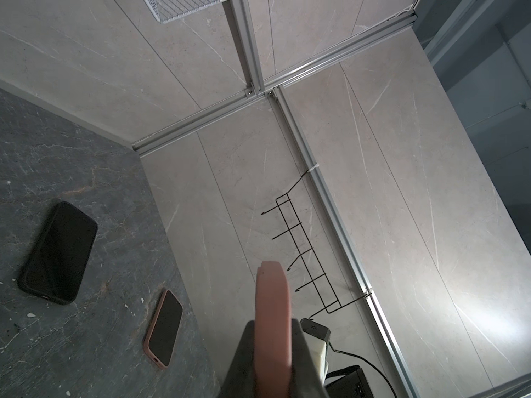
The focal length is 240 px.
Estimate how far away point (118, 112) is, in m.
0.600
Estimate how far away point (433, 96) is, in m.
0.724
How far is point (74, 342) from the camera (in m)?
0.337
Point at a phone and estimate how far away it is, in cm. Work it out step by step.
Location: (164, 327)
Opposite edges: (153, 362), (173, 294)
Apparent size = sqrt((173 - 153)^2 + (362 - 294)^2) = 71 px
True size ≈ 14.7 cm
Depth = focal length * true size / apparent size = 240 * 14.7 / 71 = 49.7 cm
